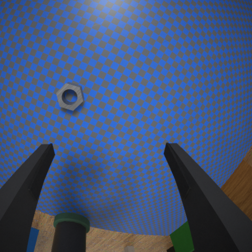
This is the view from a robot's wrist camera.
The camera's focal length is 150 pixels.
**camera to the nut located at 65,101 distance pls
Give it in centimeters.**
18.6 centimeters

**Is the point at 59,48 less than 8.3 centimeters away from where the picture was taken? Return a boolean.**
false

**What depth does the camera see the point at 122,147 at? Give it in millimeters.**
239 millimeters

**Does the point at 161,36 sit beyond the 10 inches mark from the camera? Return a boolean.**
false

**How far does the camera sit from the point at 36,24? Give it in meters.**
0.146 meters

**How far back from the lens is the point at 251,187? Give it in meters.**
1.014 meters

